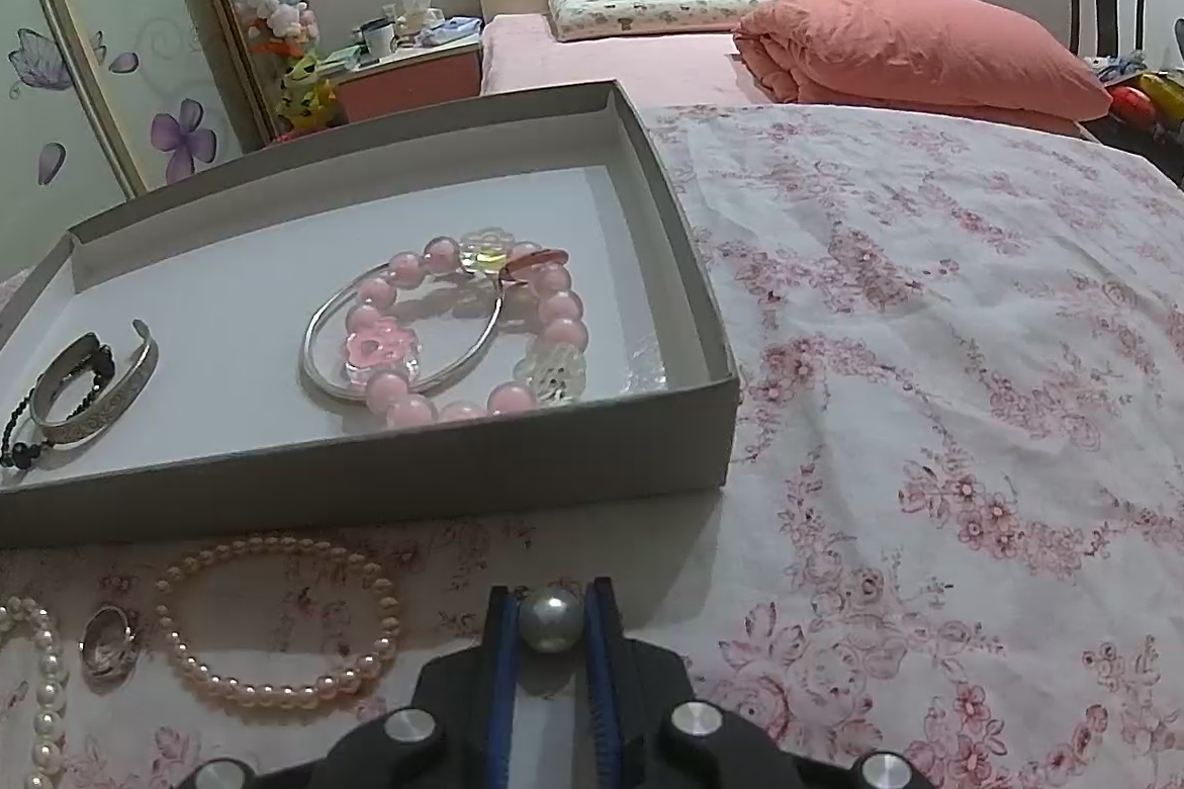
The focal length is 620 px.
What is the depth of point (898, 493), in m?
0.133
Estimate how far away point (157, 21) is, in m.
1.182
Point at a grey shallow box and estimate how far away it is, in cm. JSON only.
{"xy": [224, 258], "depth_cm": 25.6}
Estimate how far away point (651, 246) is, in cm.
19.3
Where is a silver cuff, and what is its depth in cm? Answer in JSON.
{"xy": [61, 431], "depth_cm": 18.3}
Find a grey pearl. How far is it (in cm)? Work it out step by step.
Position in the image: (550, 618)
Endpoints: (550, 587), (550, 652)
Span in pixels = 652 - 587 = 65 px
Actual span ≈ 1.3 cm
Distance from the camera = focal length × actual span / span in pixels = 620 × 1.3 / 65 = 12.4 cm
